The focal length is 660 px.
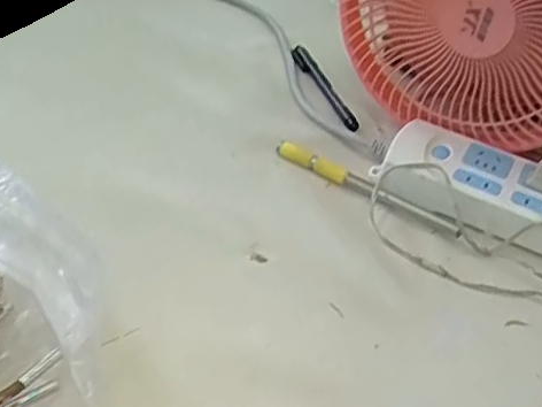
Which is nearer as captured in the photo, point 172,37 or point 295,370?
point 295,370

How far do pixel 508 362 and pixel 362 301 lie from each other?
91 mm

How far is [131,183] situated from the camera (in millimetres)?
471

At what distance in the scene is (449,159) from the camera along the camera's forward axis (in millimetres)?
487

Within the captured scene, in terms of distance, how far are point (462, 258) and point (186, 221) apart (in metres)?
0.186

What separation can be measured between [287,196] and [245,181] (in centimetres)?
3.4

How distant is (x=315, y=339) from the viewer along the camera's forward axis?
0.372 m

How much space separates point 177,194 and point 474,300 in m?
0.209

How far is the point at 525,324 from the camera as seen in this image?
15.72 inches

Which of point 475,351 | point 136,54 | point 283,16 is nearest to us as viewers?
point 475,351

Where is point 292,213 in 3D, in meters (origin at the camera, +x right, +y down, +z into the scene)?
(0.015, 0.007, 0.459)

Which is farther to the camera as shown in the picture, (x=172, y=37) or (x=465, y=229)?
(x=172, y=37)

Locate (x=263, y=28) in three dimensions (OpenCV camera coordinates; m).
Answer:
(-0.007, -0.175, 0.664)

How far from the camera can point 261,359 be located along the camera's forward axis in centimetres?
35.8

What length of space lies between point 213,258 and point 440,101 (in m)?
0.238

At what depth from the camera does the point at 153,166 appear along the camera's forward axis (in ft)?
1.625

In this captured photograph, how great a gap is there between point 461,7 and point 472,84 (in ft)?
0.196

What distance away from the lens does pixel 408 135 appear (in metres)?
0.493

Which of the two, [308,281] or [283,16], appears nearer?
[308,281]

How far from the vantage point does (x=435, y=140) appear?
0.501 m

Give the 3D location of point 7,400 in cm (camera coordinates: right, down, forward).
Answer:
(-11.3, 8.4, 29.1)

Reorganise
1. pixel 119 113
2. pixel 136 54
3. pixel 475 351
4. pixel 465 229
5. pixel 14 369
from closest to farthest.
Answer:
pixel 14 369
pixel 475 351
pixel 465 229
pixel 119 113
pixel 136 54

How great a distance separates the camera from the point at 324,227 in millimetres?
452
